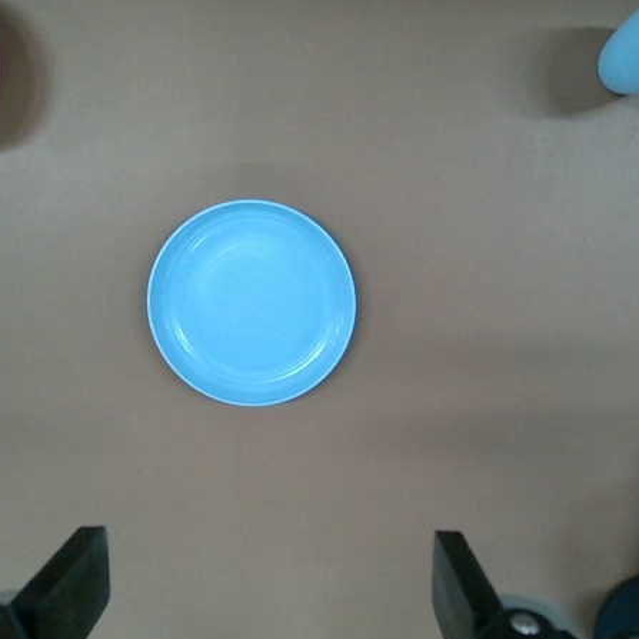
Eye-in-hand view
TCP approach distance the blue plate near (252,303): 15 in
shift to point the jaws at the blue plate near (252,303): left by 2 in, up by 2 in
